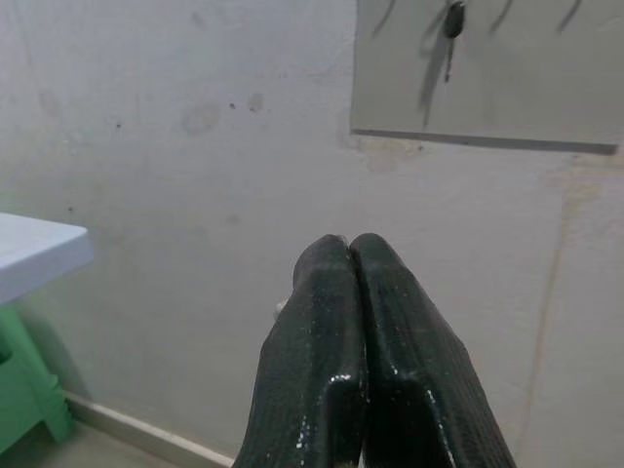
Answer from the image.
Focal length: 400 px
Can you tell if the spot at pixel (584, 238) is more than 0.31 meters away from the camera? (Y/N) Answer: Y
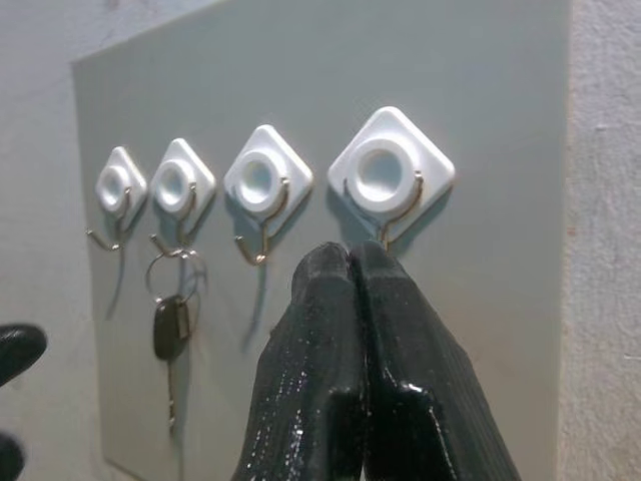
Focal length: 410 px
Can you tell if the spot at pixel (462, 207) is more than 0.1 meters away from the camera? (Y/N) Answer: Y
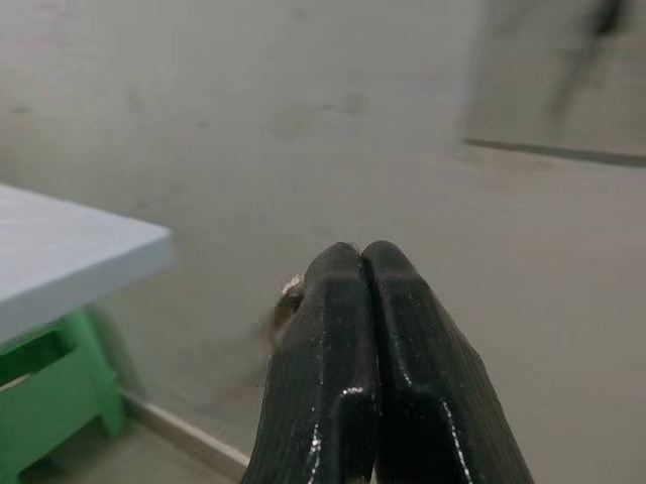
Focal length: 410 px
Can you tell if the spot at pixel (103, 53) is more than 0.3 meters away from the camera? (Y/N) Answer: Y
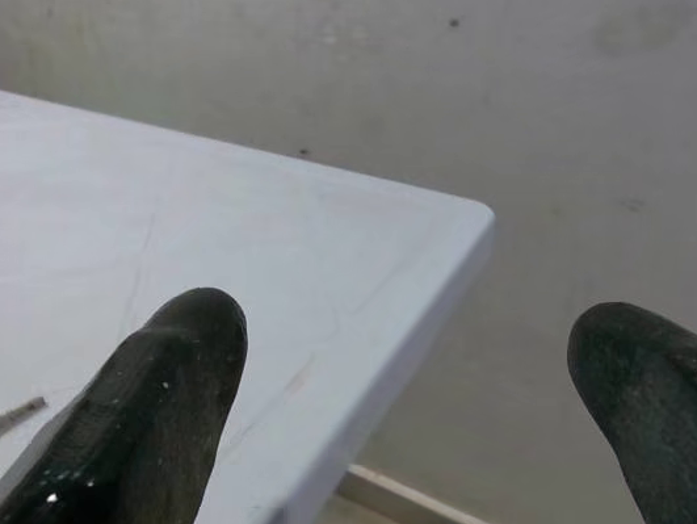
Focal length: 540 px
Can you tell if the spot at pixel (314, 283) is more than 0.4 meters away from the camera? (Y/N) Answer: N
